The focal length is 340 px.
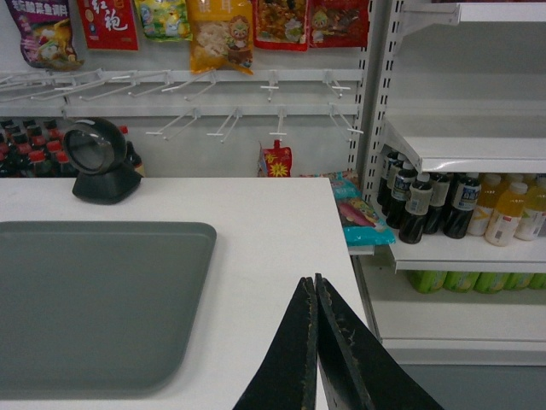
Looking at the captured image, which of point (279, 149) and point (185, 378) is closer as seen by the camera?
point (185, 378)

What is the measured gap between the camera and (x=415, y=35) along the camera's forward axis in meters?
0.937

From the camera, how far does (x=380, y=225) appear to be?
898mm

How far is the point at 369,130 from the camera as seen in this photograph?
3.550 feet

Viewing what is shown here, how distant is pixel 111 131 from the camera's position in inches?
21.53

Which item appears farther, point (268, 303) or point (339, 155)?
point (339, 155)

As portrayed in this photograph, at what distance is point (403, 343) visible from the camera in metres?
1.029

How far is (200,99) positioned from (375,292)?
846 mm

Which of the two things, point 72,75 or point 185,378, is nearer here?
point 185,378

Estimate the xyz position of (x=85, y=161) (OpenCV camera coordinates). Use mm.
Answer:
(-317, -84, 561)

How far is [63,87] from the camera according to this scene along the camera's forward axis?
983mm

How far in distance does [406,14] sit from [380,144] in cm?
36.2

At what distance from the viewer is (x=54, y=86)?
980 mm

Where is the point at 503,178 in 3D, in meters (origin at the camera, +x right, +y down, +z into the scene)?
(0.613, -0.090, 0.931)

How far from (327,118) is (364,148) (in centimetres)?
16.9

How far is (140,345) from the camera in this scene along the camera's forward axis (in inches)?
13.39

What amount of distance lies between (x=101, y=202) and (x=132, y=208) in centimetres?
5.9
